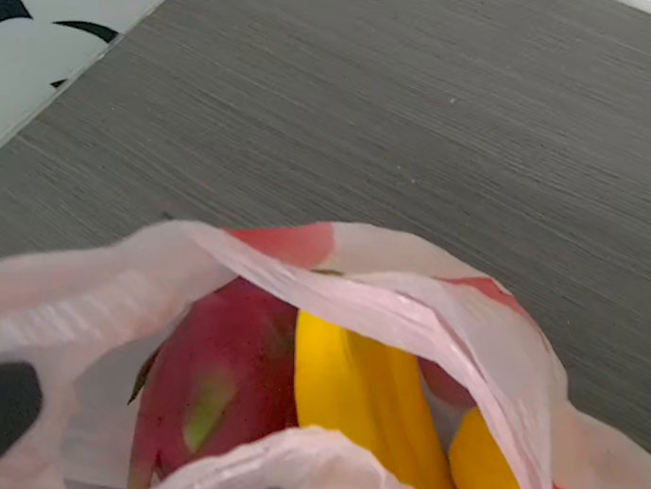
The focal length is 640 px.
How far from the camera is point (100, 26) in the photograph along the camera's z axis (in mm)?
637

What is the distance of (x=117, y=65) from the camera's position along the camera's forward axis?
1.826 feet

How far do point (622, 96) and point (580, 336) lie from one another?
183 millimetres

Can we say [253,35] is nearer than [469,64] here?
No

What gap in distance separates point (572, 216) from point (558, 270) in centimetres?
4.0

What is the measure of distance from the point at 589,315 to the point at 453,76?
20.7 centimetres

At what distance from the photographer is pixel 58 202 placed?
506 mm

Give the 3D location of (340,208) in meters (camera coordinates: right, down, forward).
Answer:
(0.013, -0.025, 0.453)

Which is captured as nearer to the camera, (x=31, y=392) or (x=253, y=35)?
(x=31, y=392)

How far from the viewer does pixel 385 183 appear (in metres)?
0.45

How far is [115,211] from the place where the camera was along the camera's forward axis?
0.49m

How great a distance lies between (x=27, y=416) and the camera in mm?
202

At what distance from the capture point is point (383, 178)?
1.494 ft

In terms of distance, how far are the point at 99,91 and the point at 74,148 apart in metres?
0.05

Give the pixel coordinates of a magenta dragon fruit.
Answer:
[213, 387]

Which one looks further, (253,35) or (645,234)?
(253,35)

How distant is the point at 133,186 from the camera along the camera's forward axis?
498 millimetres

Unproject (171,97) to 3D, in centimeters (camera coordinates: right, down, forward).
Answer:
(-11.4, -11.0, 53.0)
